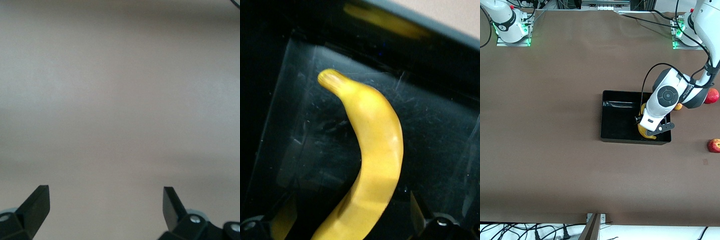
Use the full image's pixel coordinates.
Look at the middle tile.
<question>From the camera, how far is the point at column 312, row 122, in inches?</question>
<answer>Along the camera's viewing axis, the point at column 312, row 122 is 7 in out.</answer>
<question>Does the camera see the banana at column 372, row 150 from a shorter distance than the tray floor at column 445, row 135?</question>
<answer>Yes</answer>
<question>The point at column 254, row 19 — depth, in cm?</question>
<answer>In this image, the depth of the point at column 254, row 19 is roughly 13 cm.</answer>
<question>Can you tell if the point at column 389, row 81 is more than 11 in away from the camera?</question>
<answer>No</answer>
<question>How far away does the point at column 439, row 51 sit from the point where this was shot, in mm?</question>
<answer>In this image, the depth of the point at column 439, row 51 is roughly 93 mm.</answer>
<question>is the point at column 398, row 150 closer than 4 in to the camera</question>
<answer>No</answer>
